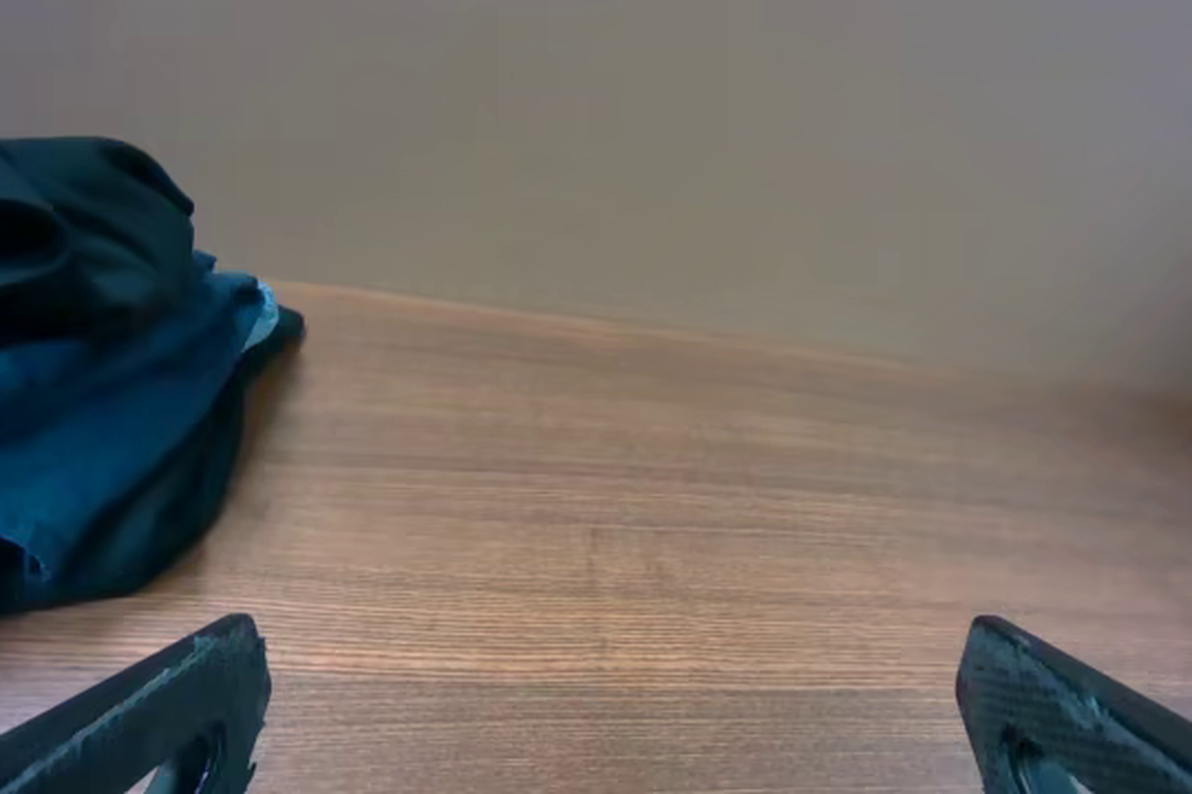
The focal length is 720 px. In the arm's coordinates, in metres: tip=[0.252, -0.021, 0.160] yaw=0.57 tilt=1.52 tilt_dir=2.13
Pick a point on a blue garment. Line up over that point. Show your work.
Blue garment: at (67, 411)
Going straight down, the gripper lands: below the picture
Error right in the picture ≈ -0.208 m
Error up in the picture ≈ 0.185 m
Picture right, in the arm's axes = (cos(yaw), sin(yaw)) = (cos(0.57), sin(0.57)) = (0.842, 0.540)
Picture up, in the arm's axes = (-sin(yaw), cos(yaw)) = (-0.540, 0.842)
Move = error right × picture right + error up × picture up = -0.208 × (0.842, 0.540) + 0.185 × (-0.540, 0.842) = (-0.275, 0.043) m
New position = tip + move = (0.252, -0.021) + (-0.275, 0.043) = (-0.023, 0.022) m
Distance to move = √((-0.275)² + 0.043²) = 0.278 m
Lined up before moving (within 0.02 m)? 0.278 ≥ 0.02, so no
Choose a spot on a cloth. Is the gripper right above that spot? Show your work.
Cloth: at (80, 267)
Going straight down, the gripper lands: below the picture
Error right in the picture ≈ -0.208 m
Error up in the picture ≈ 0.206 m
Picture right, in the arm's axes = (cos(yaw), sin(yaw)) = (cos(0.57), sin(0.57)) = (0.842, 0.540)
Picture up, in the arm's axes = (-sin(yaw), cos(yaw)) = (-0.540, 0.842)
Move = error right × picture right + error up × picture up = -0.208 × (0.842, 0.540) + 0.206 × (-0.540, 0.842) = (-0.286, 0.061) m
New position = tip + move = (0.252, -0.021) + (-0.286, 0.061) = (-0.034, 0.040) m
Distance to move = √((-0.286)² + 0.061²) = 0.292 m
Lined up (within 0.02 m)? 0.292 ≥ 0.02, so no
